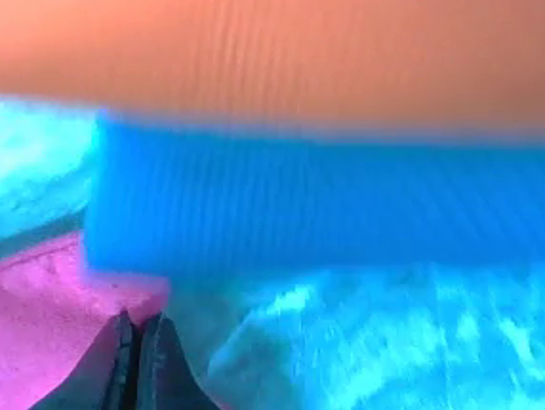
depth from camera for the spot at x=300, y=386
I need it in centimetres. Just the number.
17.7
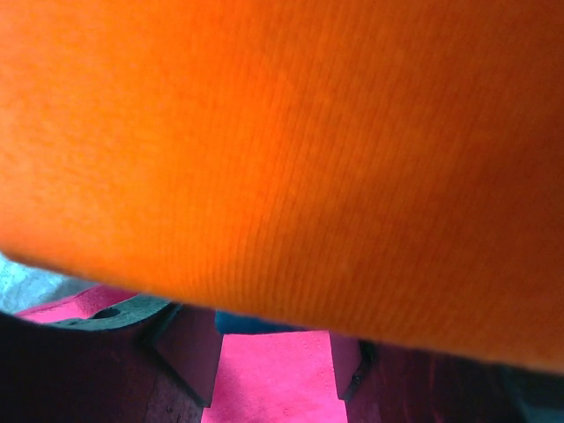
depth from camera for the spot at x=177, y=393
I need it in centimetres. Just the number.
8.1
